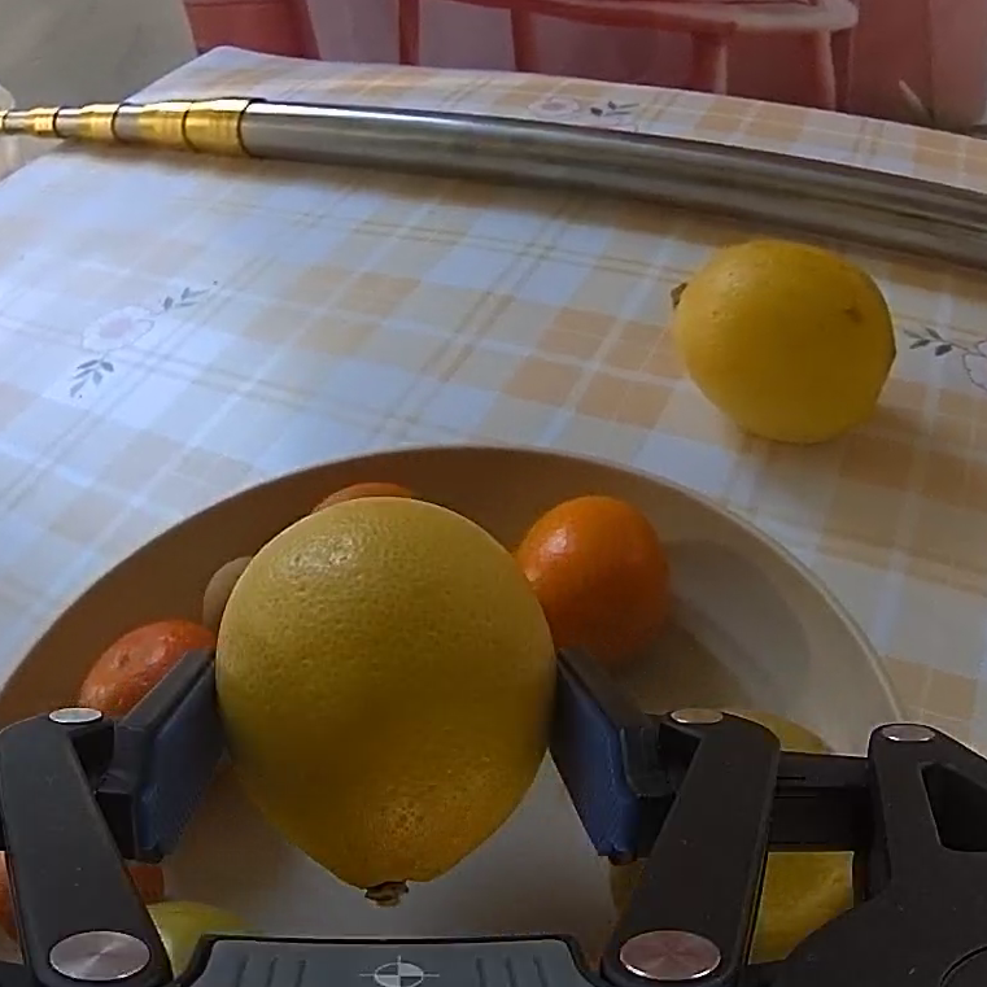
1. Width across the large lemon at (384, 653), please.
4.6cm wide.
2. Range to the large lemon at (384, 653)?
Maybe 11.5cm.
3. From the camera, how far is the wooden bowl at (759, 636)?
Maybe 19.8cm.
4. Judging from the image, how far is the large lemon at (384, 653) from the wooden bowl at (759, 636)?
I'd say 11.7cm.
